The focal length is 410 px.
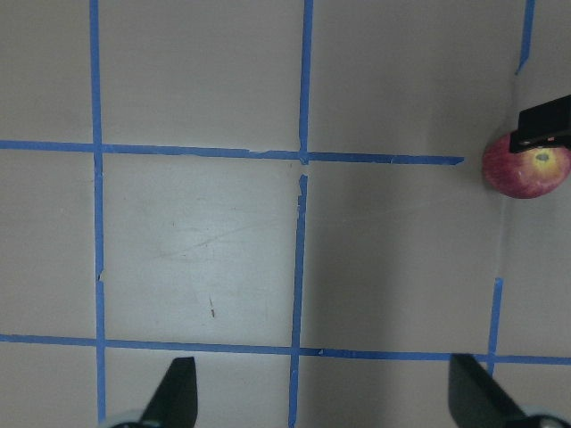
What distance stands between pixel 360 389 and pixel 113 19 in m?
0.521

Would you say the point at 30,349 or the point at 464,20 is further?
the point at 30,349

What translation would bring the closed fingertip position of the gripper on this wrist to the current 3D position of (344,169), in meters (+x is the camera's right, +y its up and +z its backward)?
(0.052, 0.109, -0.316)

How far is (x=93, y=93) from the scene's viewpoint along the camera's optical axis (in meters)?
0.466

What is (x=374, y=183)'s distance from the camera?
478 mm

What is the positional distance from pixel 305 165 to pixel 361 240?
11.0cm

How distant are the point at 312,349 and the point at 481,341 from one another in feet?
0.676

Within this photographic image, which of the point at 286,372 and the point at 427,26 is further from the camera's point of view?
the point at 286,372

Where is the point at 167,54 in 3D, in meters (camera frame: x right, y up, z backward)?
(-0.136, 0.177, -0.460)

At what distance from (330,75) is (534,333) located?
0.395 meters

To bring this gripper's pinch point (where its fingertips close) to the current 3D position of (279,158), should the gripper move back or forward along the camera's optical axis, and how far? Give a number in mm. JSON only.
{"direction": "forward", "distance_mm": 314}

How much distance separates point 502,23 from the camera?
1.485 ft

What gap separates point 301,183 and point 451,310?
0.238 m

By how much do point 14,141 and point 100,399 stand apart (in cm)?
32.9

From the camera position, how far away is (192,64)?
0.461 m

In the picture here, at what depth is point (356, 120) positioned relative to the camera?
0.468 m

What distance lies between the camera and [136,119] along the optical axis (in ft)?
1.541

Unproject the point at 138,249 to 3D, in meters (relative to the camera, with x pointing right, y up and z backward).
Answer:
(-0.179, -0.043, -0.490)

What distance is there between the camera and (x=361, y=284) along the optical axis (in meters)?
0.494

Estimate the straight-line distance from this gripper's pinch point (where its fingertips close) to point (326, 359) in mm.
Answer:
369

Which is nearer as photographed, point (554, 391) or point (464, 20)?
point (464, 20)

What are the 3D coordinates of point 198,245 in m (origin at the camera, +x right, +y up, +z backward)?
(-0.108, -0.038, -0.489)

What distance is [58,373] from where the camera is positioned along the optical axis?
1.681 ft

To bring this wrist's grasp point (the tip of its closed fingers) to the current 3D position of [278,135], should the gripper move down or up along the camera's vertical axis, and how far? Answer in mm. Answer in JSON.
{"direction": "up", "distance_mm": 147}

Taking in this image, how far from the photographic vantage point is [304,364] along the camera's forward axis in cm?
50.8
